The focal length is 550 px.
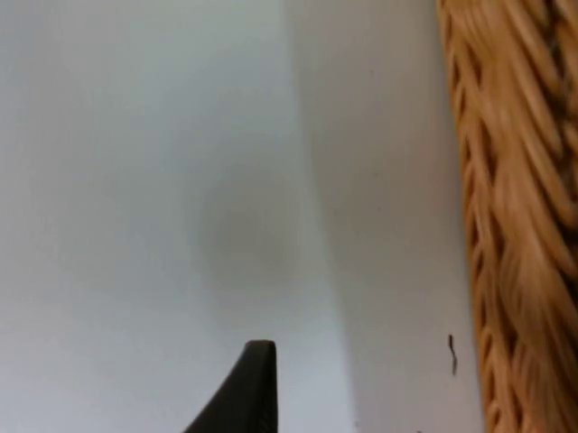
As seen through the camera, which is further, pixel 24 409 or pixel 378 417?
pixel 378 417

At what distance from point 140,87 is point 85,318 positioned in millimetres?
63

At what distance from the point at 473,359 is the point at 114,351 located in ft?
0.364

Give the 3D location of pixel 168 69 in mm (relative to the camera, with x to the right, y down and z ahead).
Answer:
(-33, -42, 149)

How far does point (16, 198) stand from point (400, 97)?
4.34 inches

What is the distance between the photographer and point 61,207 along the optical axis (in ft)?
0.475

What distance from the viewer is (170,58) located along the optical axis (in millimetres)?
149

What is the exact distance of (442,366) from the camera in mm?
179

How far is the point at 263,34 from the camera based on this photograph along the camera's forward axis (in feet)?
0.509

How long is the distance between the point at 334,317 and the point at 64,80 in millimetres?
99

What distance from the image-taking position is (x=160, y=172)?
151 millimetres

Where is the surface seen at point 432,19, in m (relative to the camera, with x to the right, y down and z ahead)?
(0.042, -0.062, 0.168)

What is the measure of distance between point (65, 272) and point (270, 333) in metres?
0.059

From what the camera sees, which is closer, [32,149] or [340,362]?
[32,149]

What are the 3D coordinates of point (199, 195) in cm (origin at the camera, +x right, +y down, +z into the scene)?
(-2.6, -0.9, 15.4)

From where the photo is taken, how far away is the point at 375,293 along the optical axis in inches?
6.71

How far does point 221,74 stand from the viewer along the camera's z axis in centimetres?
15.3

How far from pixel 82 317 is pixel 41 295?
0.46 inches

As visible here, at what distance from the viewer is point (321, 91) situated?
16.1 centimetres

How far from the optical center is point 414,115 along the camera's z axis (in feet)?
0.555

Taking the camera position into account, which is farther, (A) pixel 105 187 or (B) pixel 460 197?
(B) pixel 460 197
